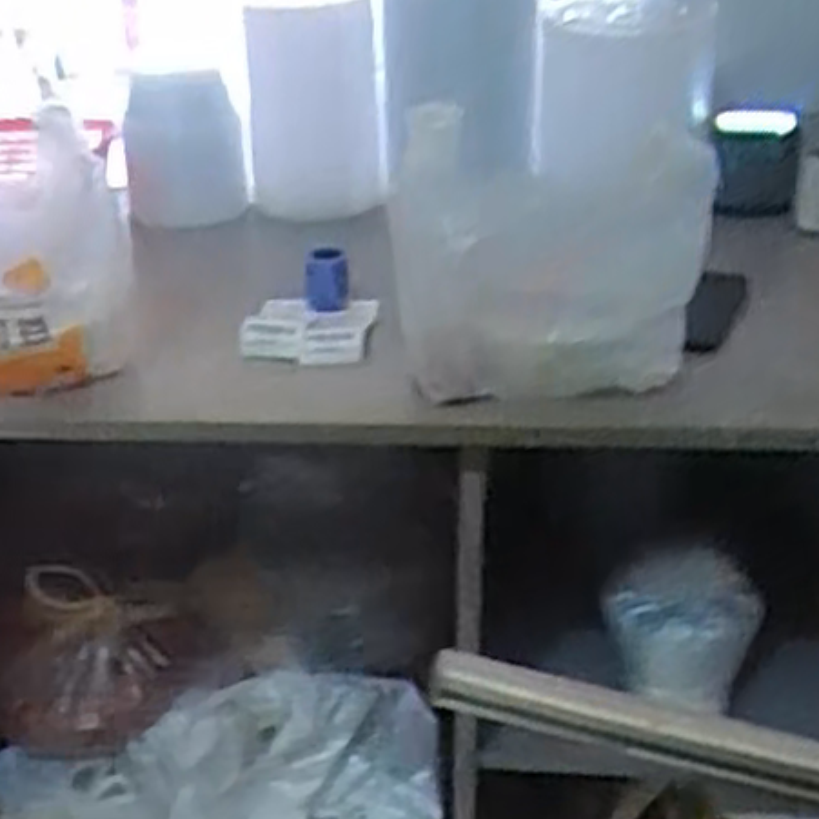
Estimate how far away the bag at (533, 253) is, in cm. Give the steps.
Opposite edges: (388, 229), (712, 229)
Real size ≈ 26.1 cm
Size in pixels = 712 - 388 = 324 px
Focal length ≈ 1310 px
Depth = focal length · real size / size in pixels = 1310 · 26.1 / 324 = 105.5 cm
